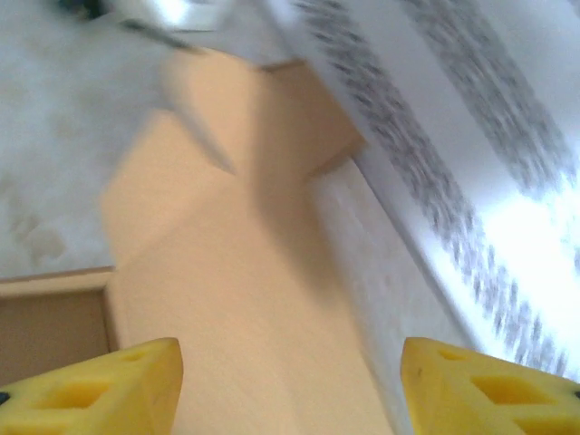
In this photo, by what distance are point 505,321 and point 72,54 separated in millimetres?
647

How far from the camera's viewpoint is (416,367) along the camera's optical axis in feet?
0.277

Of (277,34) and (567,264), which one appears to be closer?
(567,264)

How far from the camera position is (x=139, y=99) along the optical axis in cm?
38.4

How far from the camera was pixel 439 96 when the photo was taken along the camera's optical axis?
48.2 cm

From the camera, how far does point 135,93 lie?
384 mm

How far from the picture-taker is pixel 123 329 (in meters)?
0.284

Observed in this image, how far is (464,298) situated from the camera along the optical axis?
551 millimetres

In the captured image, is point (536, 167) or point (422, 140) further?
point (422, 140)

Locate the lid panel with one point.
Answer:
[236,299]

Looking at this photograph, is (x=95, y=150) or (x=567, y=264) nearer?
(x=95, y=150)

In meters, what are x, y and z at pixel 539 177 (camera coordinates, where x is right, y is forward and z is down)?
(0.309, 0.437, -0.055)

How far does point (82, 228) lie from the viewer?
300 millimetres

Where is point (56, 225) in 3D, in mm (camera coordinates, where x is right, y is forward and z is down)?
(-192, 290, 3)

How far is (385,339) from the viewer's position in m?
0.450

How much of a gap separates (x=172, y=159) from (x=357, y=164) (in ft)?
1.047

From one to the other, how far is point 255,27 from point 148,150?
1.045ft

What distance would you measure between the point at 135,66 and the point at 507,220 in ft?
1.657
